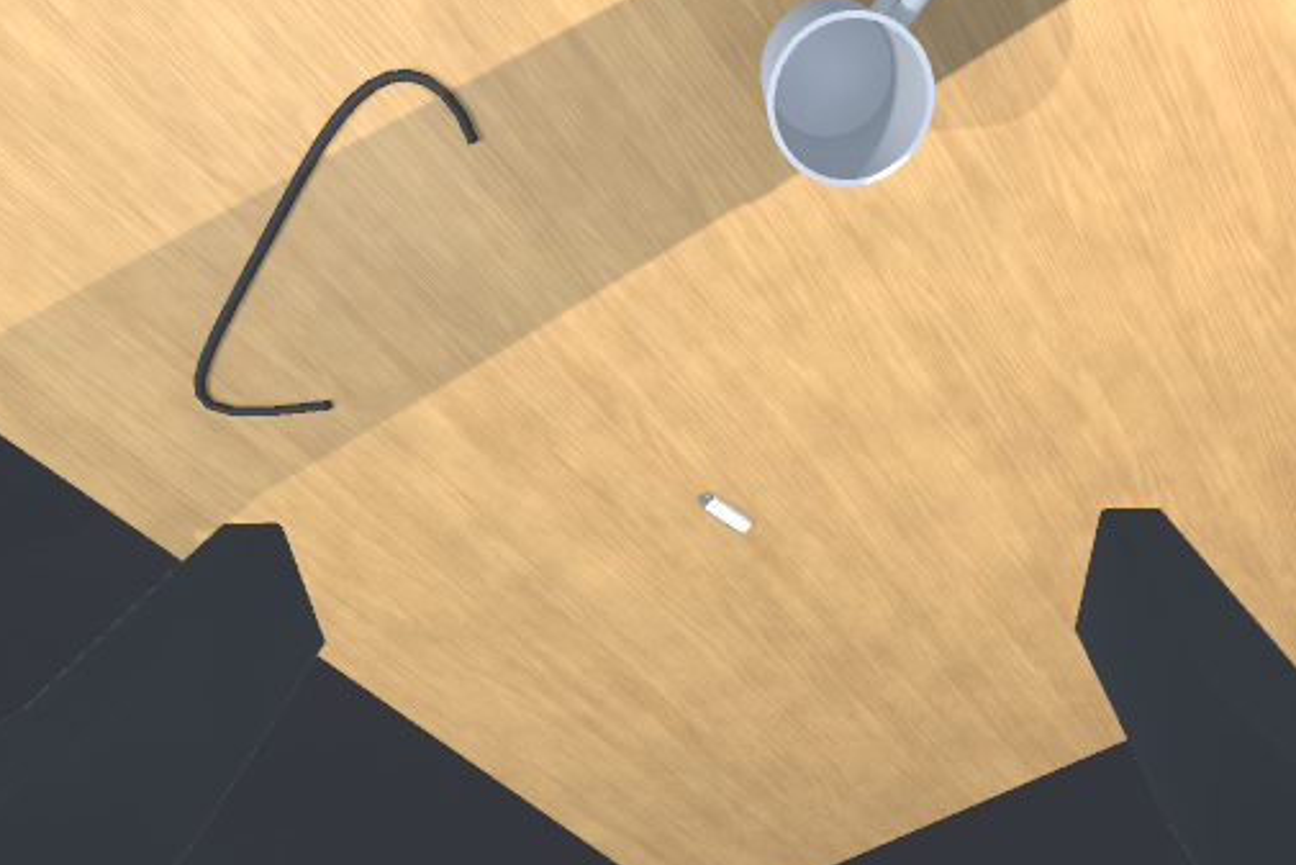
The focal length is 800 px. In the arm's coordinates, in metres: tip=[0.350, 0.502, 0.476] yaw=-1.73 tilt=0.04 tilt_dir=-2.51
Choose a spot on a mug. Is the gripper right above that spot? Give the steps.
Mug: at (853, 78)
Where the gripper would land: (724, 94)
Error right in the picture: about 0.072 m
Error up in the picture: about 0.007 m
Picture right, in the arm's axes = (cos(yaw), sin(yaw)) = (cos(-1.73), sin(-1.73)) = (-0.159, -0.987)
Picture up, in the arm's axes = (-sin(yaw), cos(yaw)) = (0.987, -0.159)
Move = error right * picture right + error up * picture up = 0.072 * (-0.159, -0.987) + 0.007 * (0.987, -0.159) = (-0.005, -0.072) m
Target = tip + move = (0.350, 0.502) + (-0.005, -0.072) = (0.345, 0.430) m
Length of the move = sqrt((-0.005)^2 + (-0.072)^2) = 0.072 m
Lined up (within 0.02 m)? 0.072 >= 0.02, so no
